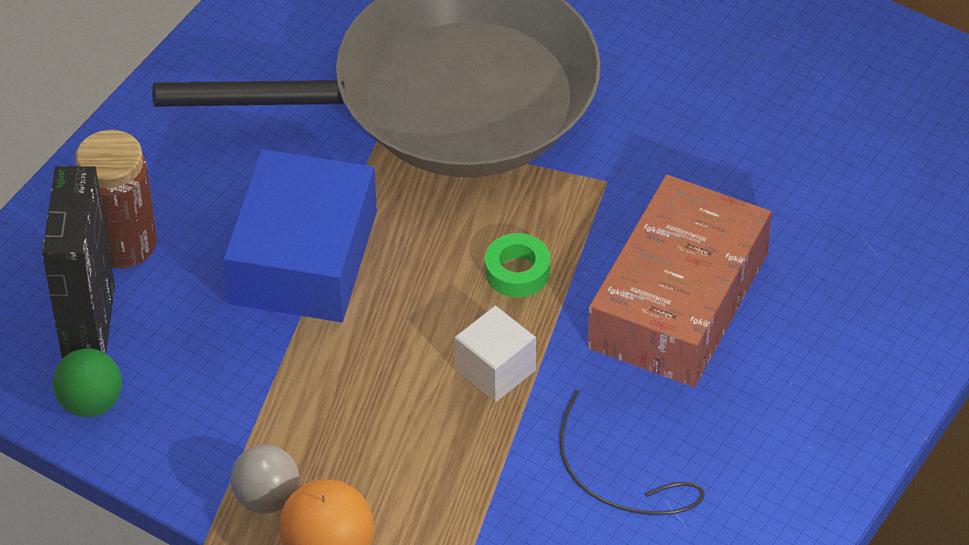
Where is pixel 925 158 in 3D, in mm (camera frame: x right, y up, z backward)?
(398, 103, -2909)

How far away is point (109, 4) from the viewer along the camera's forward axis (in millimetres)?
4244

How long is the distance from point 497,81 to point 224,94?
0.26 meters

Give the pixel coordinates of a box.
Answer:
[78, 260]

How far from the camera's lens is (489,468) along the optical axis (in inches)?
106.20

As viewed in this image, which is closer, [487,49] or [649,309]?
[649,309]

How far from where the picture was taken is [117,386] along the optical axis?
2.71 m

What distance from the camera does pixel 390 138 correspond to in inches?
115.17

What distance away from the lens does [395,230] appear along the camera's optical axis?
286.2 centimetres

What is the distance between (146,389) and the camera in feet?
9.04

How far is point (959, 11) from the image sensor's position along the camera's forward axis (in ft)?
9.81

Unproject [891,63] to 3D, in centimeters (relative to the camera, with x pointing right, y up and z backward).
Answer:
(37.6, 19.3, -298.2)

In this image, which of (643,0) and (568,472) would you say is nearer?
(568,472)

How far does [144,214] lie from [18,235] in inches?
5.43

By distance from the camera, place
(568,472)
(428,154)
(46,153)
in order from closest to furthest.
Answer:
(568,472) → (428,154) → (46,153)

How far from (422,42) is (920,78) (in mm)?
462

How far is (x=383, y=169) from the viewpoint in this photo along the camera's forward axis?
2.91 meters

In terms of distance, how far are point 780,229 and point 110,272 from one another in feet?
1.94
